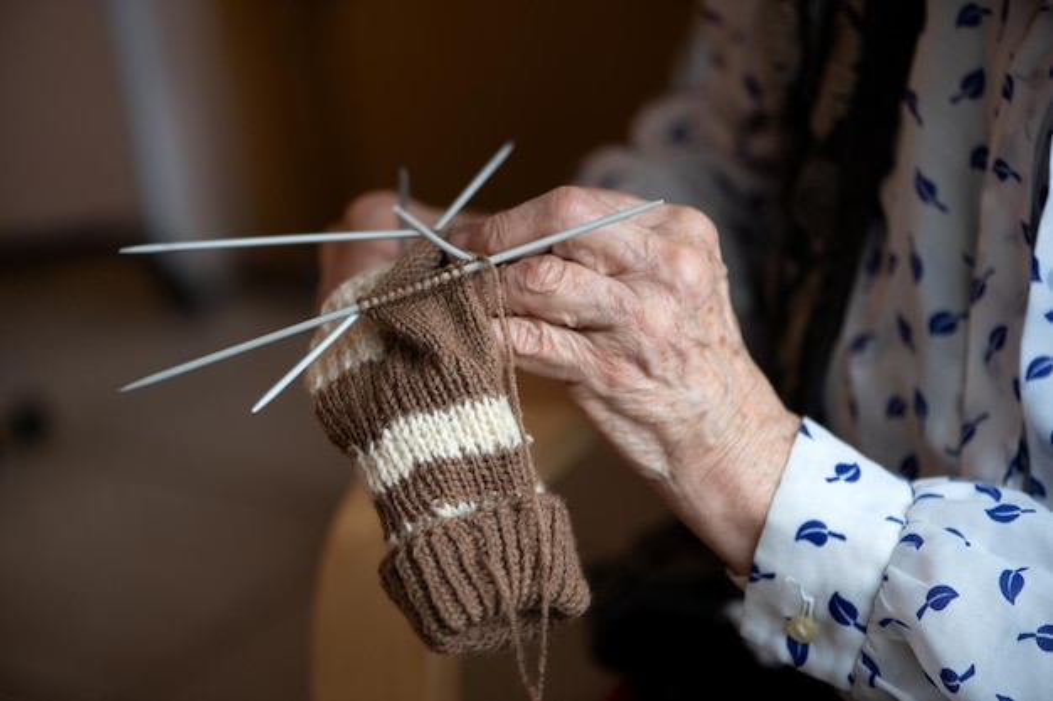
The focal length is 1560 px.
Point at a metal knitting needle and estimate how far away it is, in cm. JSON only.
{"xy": [354, 306], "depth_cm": 54.4}
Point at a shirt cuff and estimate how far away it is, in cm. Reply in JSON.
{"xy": [821, 557], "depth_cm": 61.3}
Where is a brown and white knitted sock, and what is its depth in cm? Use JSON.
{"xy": [446, 459], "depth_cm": 53.9}
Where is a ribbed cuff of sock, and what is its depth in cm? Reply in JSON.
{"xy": [488, 575], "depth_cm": 53.6}
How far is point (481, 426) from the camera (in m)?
0.542
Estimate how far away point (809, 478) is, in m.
0.620
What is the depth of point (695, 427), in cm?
60.3
